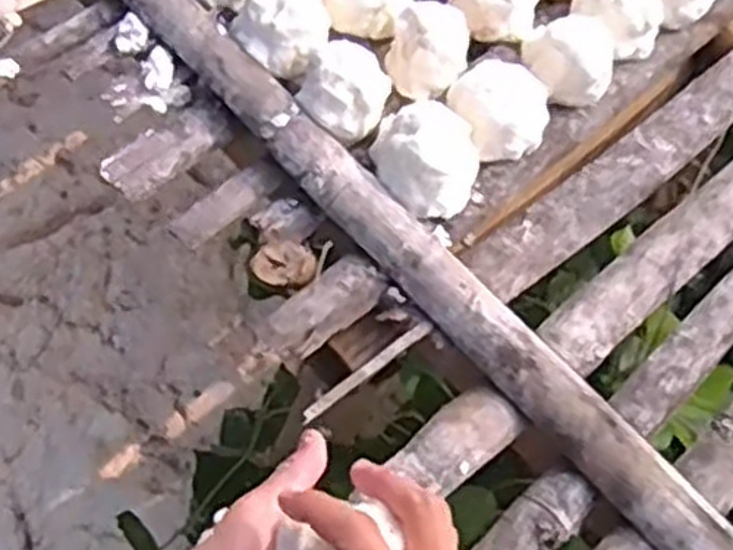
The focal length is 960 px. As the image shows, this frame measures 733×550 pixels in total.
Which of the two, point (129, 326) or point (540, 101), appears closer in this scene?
point (540, 101)

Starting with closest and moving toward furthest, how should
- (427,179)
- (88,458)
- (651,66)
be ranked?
(427,179) → (651,66) → (88,458)

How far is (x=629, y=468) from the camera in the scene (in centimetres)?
62.8

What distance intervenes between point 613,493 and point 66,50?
20.09 inches

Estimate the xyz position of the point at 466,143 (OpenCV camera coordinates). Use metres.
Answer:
(0.074, -0.098, 0.706)

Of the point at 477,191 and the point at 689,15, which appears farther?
the point at 689,15

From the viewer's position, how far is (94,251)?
125.3 centimetres

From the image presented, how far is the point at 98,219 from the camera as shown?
127.7 cm

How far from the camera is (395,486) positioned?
443mm

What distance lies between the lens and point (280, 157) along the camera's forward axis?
68.7 centimetres

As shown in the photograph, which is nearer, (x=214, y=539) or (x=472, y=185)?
(x=214, y=539)

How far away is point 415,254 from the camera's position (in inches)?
26.16

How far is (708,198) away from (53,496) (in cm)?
84.1

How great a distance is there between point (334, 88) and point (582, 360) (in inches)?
10.21

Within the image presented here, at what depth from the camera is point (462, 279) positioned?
661mm

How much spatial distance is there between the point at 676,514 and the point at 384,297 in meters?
0.230

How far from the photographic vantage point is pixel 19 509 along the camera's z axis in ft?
3.825

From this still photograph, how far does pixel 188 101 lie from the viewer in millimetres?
726

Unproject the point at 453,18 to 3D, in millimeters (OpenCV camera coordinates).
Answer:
(69, -204, 751)

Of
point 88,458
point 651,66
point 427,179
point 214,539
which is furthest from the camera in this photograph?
point 88,458

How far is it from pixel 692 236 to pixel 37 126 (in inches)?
37.05

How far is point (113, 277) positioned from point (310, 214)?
2.049 feet

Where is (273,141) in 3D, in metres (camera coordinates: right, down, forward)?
(-0.068, -0.097, 0.689)
